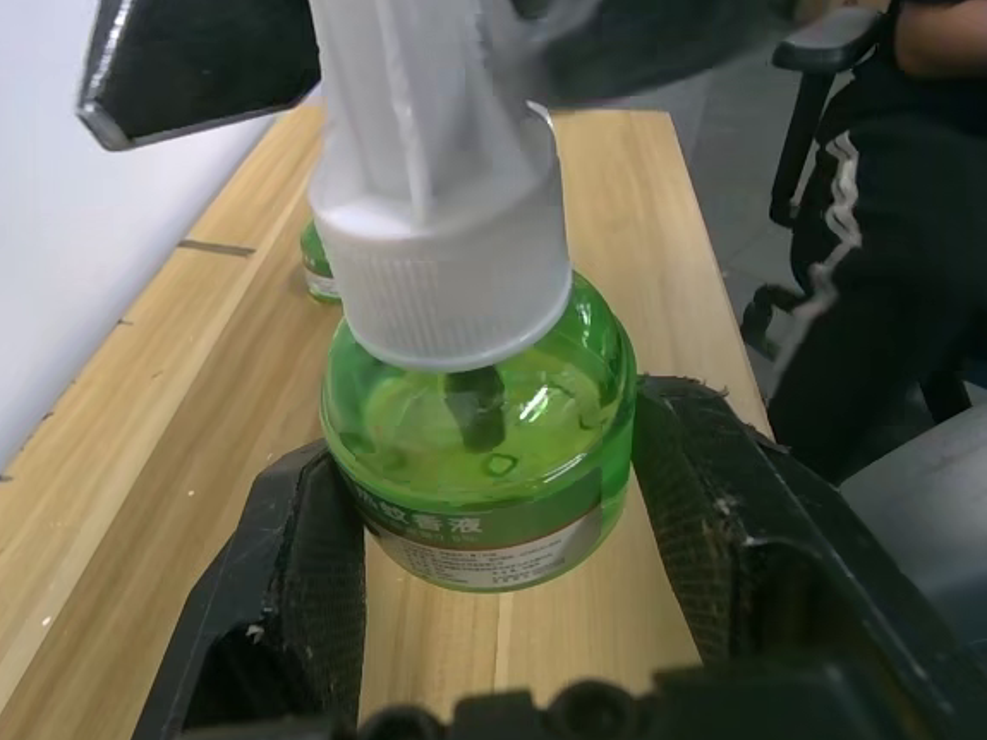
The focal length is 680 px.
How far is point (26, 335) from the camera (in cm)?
26.3
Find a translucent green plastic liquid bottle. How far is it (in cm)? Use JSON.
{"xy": [490, 474], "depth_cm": 7.8}
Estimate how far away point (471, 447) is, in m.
0.078
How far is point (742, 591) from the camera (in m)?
0.065
